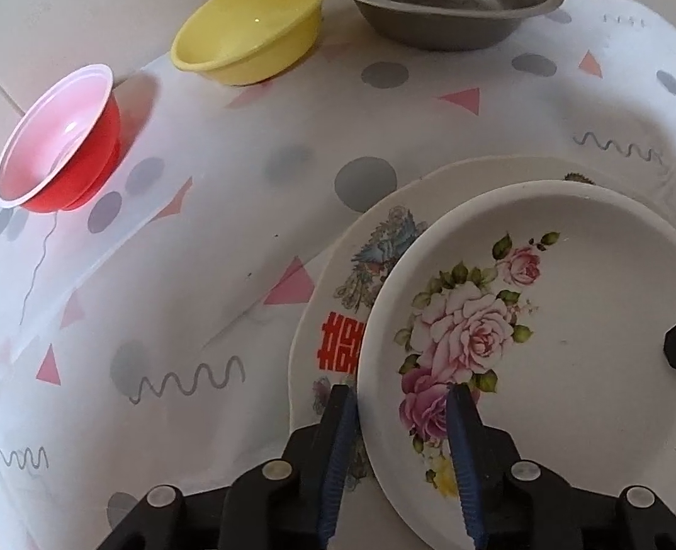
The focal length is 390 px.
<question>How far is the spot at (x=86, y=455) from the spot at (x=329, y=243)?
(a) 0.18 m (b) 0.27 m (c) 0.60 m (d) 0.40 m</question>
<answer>(a)</answer>
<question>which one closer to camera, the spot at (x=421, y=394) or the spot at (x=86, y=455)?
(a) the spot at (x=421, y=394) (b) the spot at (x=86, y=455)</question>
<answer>(a)</answer>
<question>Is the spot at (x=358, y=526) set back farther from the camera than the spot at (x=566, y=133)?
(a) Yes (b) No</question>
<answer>(b)</answer>
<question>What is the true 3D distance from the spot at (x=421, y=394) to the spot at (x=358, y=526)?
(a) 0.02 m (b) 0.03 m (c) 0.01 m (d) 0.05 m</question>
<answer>(d)</answer>
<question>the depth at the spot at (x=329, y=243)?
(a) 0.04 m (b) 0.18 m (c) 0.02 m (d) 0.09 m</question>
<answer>(b)</answer>
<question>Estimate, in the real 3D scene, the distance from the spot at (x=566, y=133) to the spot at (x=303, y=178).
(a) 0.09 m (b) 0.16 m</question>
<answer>(b)</answer>
